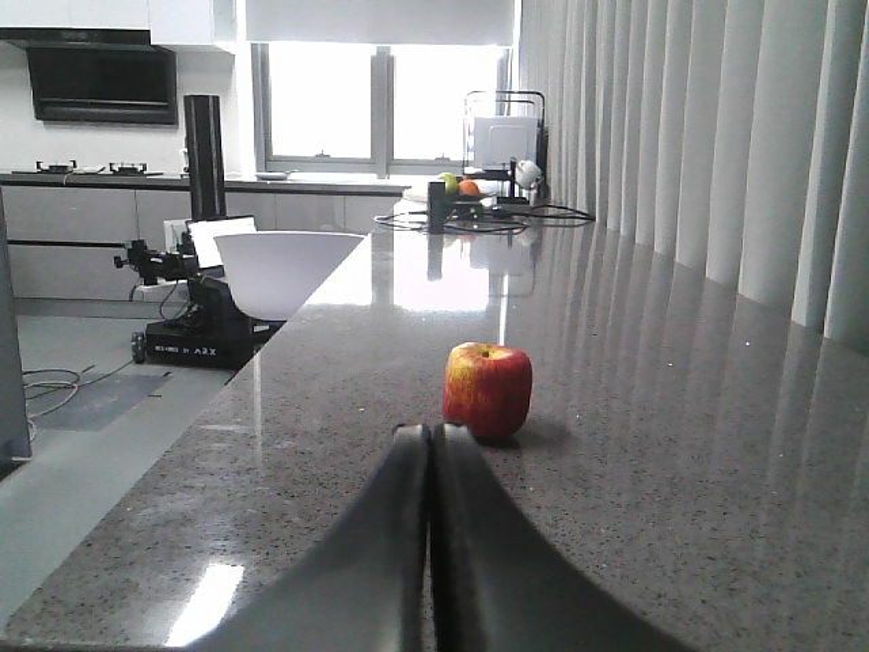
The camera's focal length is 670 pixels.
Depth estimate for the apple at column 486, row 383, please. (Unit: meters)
0.485

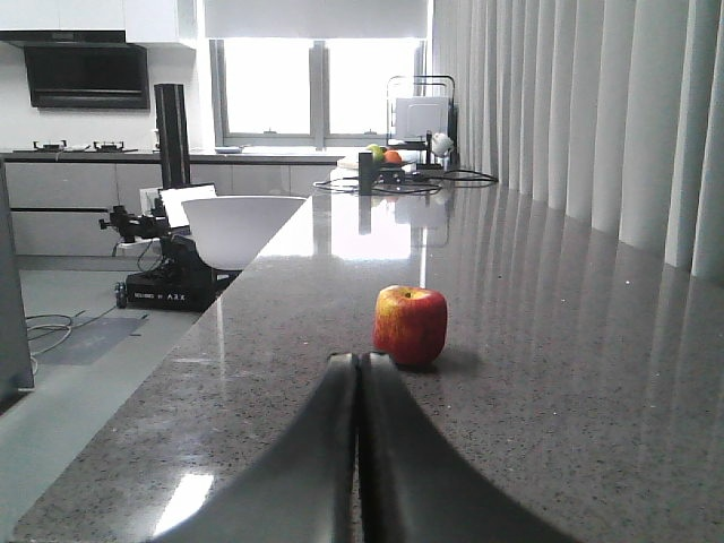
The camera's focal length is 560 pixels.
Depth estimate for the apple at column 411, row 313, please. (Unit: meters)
0.485

